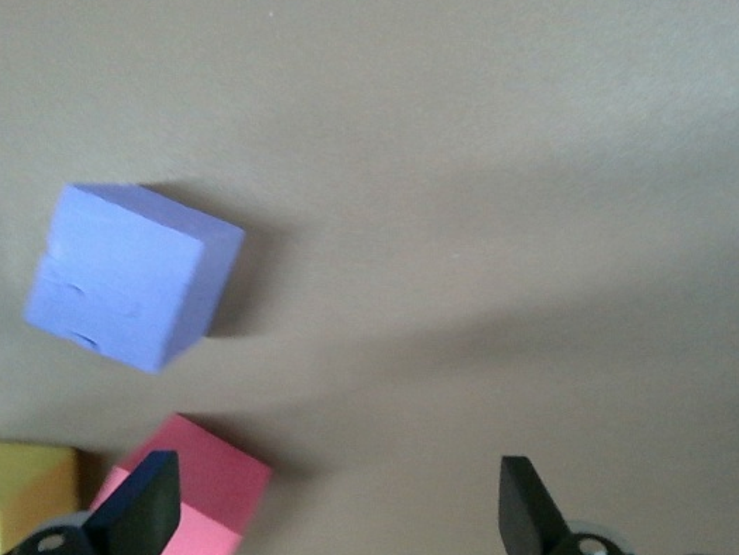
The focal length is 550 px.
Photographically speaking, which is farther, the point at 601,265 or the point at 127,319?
the point at 601,265

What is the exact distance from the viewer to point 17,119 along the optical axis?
0.267 metres

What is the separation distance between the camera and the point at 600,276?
10.41 inches

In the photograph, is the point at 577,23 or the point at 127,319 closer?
the point at 127,319

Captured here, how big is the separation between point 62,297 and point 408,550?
212mm

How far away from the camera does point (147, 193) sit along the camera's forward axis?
0.256 meters

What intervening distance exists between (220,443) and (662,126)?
26.7cm

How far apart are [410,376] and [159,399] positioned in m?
0.132

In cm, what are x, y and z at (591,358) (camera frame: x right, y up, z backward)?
(11.1, -4.0, -27.1)

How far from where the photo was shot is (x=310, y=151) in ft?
0.861

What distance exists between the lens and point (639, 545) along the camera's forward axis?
28.4 cm

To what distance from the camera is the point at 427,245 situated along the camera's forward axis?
0.266m

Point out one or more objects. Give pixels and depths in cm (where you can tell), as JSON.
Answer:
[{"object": "purple block", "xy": [130, 276], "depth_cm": 21.6}, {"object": "crimson block", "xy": [186, 504]}]

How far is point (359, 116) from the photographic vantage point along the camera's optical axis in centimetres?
25.9

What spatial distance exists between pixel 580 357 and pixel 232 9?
23.7 centimetres

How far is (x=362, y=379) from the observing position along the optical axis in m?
0.278

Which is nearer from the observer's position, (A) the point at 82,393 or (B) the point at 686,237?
(B) the point at 686,237

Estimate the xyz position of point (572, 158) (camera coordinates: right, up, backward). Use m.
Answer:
(0.096, 0.056, -0.257)
